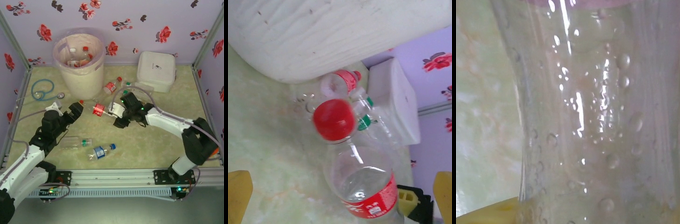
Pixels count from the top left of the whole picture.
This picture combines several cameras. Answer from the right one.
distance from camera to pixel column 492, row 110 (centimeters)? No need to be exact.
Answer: 18 centimeters.
